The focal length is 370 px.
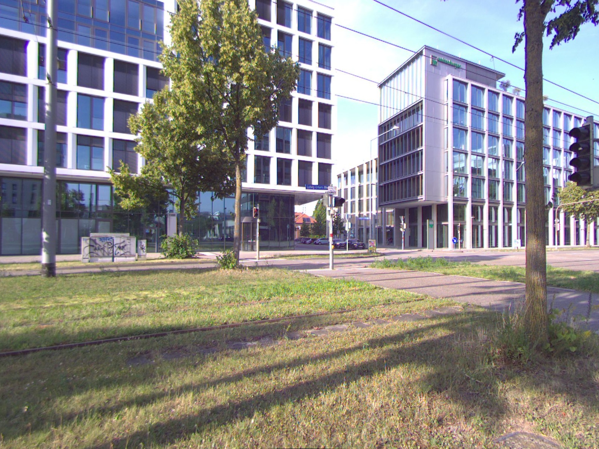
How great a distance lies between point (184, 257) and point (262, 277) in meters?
11.9

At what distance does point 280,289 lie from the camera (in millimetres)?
8476

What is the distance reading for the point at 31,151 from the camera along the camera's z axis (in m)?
30.2

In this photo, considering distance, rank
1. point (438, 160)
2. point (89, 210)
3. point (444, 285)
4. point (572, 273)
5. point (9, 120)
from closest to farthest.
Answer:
point (444, 285), point (572, 273), point (9, 120), point (89, 210), point (438, 160)

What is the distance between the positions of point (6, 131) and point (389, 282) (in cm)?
3332

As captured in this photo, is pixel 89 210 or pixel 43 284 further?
pixel 89 210

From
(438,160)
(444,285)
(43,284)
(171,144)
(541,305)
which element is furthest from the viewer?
(438,160)

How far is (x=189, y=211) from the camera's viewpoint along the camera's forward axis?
25981 mm

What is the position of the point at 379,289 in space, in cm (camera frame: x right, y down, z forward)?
(188, 146, 860)

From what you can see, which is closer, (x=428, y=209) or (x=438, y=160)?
(x=438, y=160)

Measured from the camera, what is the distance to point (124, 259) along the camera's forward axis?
1961cm

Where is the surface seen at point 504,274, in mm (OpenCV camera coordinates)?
(6291, 1485, 11194)

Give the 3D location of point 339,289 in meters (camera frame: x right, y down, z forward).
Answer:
(0.96, 1.48, 8.75)

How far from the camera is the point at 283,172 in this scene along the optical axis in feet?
135

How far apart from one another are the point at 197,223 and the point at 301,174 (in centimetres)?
1266

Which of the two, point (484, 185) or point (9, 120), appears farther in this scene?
point (484, 185)

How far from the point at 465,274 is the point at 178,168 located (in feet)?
58.4

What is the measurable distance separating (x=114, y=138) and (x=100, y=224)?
25.2ft

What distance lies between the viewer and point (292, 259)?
21.4 m

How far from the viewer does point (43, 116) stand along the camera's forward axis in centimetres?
1110

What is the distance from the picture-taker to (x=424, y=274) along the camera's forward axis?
1167 centimetres

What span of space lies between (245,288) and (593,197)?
57.6 m

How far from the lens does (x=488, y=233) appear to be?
6118 cm
